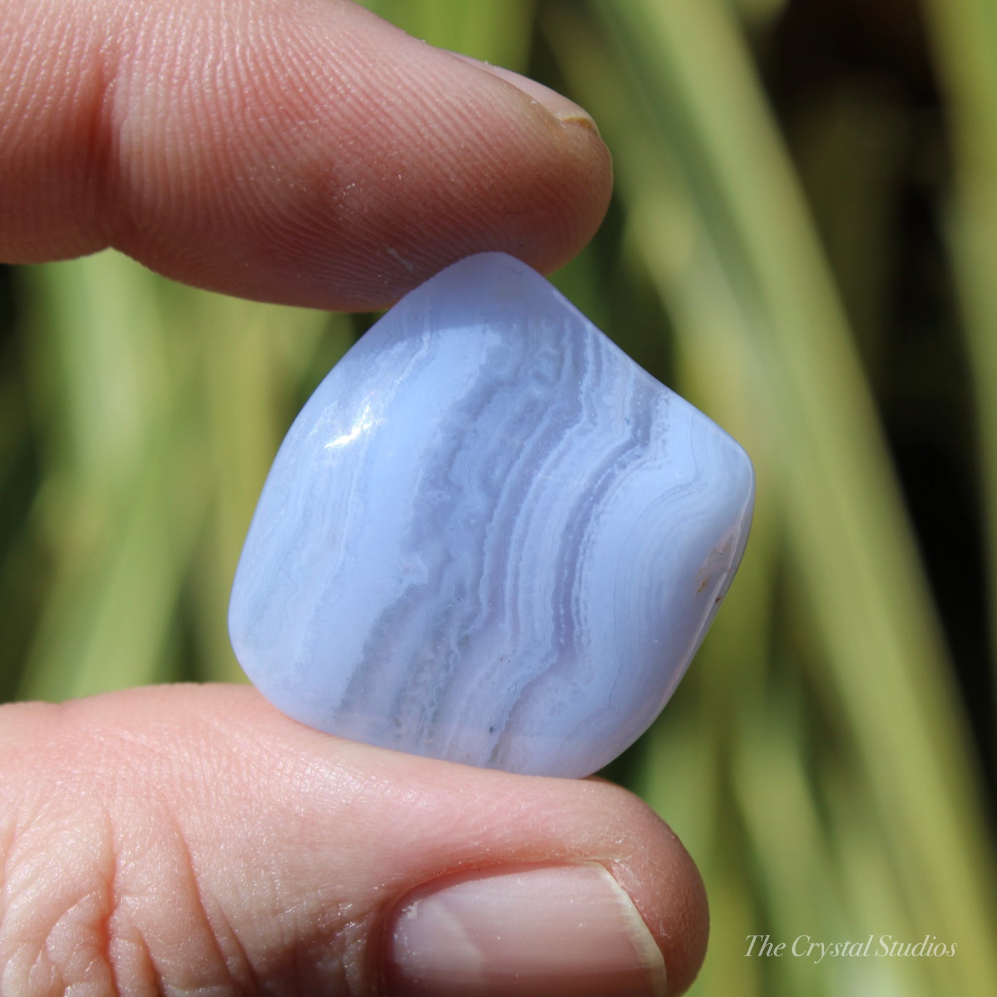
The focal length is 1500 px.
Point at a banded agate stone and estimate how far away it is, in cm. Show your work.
Location: (488, 537)
Edge pixels: (285, 712), (660, 385)
Size in the image = √((660 − 285)² + (712 − 385)²) = 498 px
Actual size ≈ 2.7 cm
Distance = focal length × actual size / size in the image = 1500 × 2.7 / 498 = 8.1 cm
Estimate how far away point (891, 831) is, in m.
0.114
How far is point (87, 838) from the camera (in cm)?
7.7
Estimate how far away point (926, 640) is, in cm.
11.6
